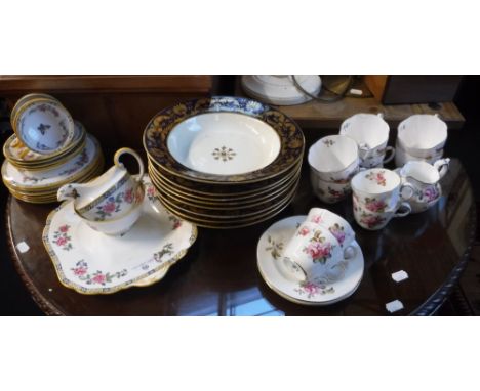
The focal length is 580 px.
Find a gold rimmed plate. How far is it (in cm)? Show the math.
Location: (222, 106)
Endpoints: (144, 135), (304, 141)
Span in the image = √((304 - 144)² + (141 - 135)²) = 160 px
Actual span ≈ 24.3 cm
Depth = focal length × actual span / span in the image = 580 × 24.3 / 160 = 88.1 cm
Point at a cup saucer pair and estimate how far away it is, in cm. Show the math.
Location: (308, 287)
Endpoints: (257, 246), (352, 293)
Span in the image = √((352 - 257)² + (293 - 246)²) = 106 px
Actual span ≈ 14.8 cm
Depth = focal length × actual span / span in the image = 580 × 14.8 / 106 = 81.0 cm
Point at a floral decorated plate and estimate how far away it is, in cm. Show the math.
Location: (117, 253)
Endpoints: (51, 257), (195, 239)
Span in the image = √((195 - 51)² + (257 - 239)²) = 145 px
Actual span ≈ 21.3 cm
Depth = focal length × actual span / span in the image = 580 × 21.3 / 145 = 85.2 cm
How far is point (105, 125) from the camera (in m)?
1.036
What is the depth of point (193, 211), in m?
0.818
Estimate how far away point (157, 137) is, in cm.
86.5
